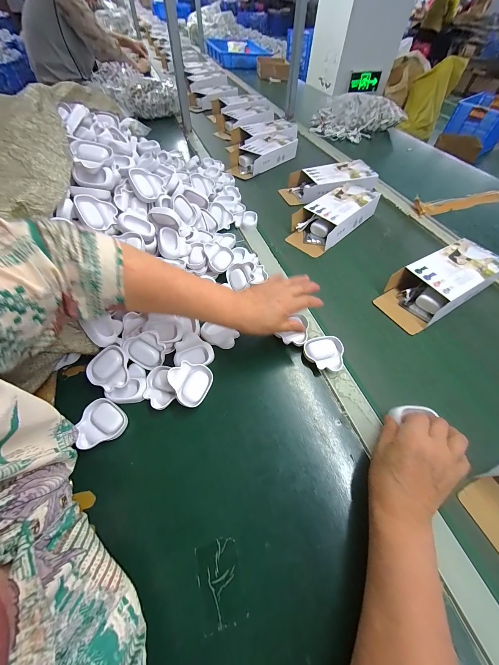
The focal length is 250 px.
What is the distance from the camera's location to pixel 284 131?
842 millimetres

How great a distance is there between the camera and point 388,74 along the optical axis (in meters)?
1.837

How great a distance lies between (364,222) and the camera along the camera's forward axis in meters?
0.613

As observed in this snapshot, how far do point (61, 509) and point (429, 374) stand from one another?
507mm

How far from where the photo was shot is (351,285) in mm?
507

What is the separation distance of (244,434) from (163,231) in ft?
1.274

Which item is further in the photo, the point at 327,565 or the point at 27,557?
the point at 327,565

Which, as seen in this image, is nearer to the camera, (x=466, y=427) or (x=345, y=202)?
(x=466, y=427)

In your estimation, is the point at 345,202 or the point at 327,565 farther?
the point at 345,202

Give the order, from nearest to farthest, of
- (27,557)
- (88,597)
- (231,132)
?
1. (27,557)
2. (88,597)
3. (231,132)

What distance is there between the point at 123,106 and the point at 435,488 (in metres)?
1.394

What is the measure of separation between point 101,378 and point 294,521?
0.323 m

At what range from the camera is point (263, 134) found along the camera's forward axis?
82.6cm

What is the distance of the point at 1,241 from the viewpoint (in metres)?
0.223

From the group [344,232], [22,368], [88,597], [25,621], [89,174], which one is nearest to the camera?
[25,621]

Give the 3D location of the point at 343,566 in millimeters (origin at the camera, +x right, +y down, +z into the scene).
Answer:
(100, 250, 262)

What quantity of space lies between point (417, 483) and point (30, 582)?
33.1 cm

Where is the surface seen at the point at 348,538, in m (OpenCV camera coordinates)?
(0.111, 0.231, 0.275)

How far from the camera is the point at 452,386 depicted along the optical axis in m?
0.385

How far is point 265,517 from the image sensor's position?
0.288 metres

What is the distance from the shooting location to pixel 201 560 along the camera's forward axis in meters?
0.267

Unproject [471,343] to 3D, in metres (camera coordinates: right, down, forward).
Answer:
(0.383, 0.019, 0.426)

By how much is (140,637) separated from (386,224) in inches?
31.41
